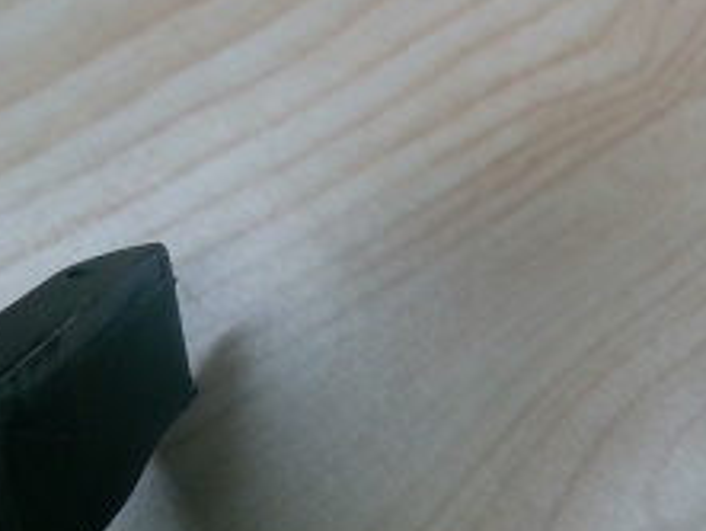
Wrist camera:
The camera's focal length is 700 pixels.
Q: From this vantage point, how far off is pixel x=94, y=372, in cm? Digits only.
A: 7.4
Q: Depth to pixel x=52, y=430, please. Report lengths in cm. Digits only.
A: 6.8
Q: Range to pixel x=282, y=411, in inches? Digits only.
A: 4.1
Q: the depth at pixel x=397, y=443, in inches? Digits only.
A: 3.9
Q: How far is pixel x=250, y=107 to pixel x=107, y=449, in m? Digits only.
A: 0.066
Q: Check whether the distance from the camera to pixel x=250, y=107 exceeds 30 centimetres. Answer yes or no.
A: No.
